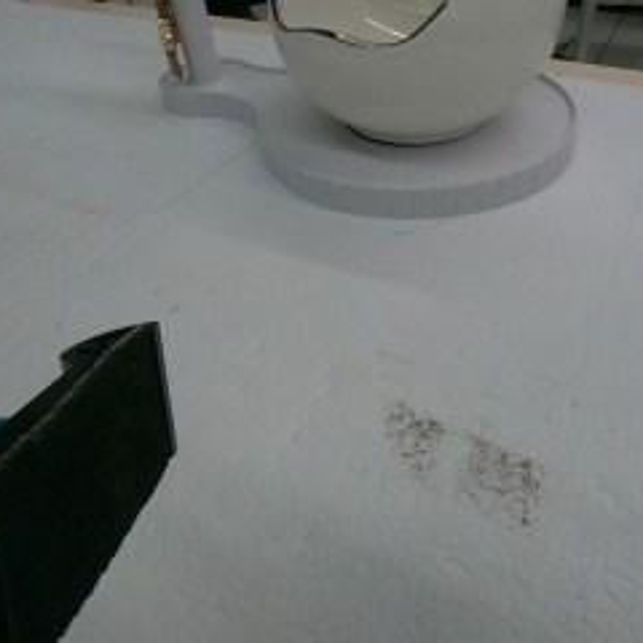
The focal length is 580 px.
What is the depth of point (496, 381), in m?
0.192
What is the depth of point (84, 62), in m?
0.433
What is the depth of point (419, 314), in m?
0.217
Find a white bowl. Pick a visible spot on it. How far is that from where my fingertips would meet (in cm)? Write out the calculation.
Where the fingertips would meet: at (429, 354), depth ≈ 11.2 cm
White bowl: at (413, 68), depth ≈ 23.1 cm
Ahead = object depth - fingertip depth = 23.1 - 11.2 = 11.9 cm
Right of the fingertips ≈ 0.3 cm
Down from the fingertips ≈ -10.7 cm
Distance = √(ahead² + right² + down²) = √(11.9² + 0.3² + (-10.7)²) = 16.0 cm
